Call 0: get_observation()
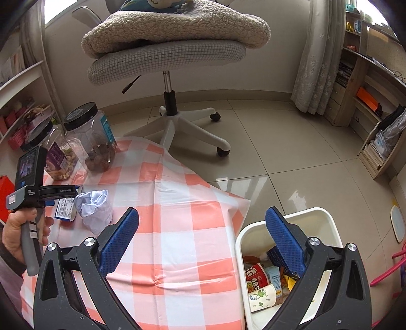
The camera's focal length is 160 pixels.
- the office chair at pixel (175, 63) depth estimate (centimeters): 31.8
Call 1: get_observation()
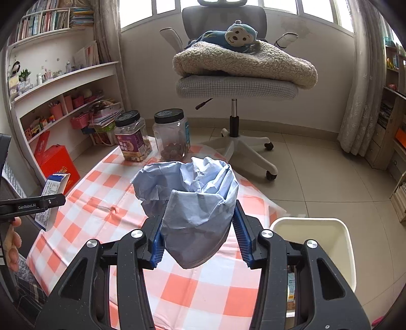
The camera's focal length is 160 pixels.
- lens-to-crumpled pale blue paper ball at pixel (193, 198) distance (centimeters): 8.3
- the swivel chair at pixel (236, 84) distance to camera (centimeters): 44.2
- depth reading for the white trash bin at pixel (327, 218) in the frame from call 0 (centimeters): 24.0
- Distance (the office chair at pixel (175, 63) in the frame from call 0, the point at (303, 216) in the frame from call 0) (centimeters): 44.6
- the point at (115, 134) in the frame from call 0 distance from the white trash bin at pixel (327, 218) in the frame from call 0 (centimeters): 112.0
